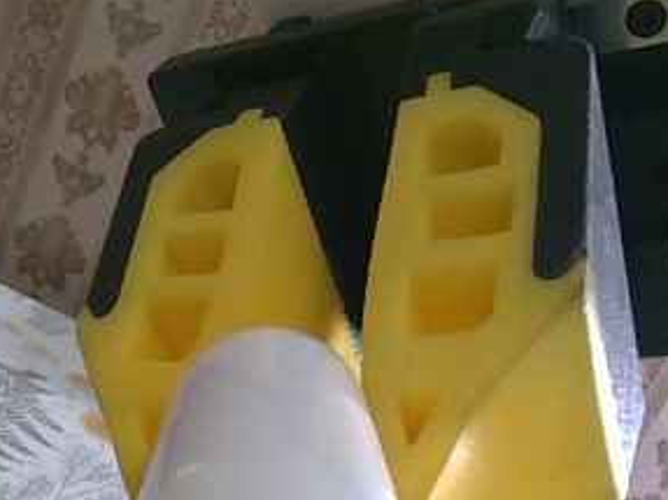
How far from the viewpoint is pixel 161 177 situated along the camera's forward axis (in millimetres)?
136

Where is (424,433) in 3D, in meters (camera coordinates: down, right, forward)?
(0.019, 0.009, 0.092)

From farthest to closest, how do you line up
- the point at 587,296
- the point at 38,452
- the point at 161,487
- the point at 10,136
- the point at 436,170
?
the point at 10,136
the point at 38,452
the point at 436,170
the point at 587,296
the point at 161,487

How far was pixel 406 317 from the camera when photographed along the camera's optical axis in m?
0.102

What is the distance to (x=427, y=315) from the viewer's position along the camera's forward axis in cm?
10.5

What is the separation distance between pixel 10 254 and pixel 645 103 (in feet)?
2.373

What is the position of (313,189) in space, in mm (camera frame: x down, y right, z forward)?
(-9, -3, 143)

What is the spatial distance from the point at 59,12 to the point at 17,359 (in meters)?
0.293

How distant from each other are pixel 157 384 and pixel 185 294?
14 millimetres

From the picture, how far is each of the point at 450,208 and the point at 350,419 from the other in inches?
1.79

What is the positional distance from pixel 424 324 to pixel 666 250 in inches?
2.78

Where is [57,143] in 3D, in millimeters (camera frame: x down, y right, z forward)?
(-90, -235, 763)

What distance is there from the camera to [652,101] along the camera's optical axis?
0.489 ft

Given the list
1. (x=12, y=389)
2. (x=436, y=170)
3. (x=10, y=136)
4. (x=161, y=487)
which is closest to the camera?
(x=161, y=487)

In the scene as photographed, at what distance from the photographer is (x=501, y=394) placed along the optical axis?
92 millimetres

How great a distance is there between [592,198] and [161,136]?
0.070 meters

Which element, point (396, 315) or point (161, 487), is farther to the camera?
point (396, 315)

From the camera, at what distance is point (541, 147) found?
0.110 metres

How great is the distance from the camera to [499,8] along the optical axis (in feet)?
0.432

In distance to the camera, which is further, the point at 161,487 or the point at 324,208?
the point at 324,208

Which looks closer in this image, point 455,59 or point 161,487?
point 161,487

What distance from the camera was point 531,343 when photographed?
0.093 meters

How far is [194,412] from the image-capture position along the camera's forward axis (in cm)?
7.1
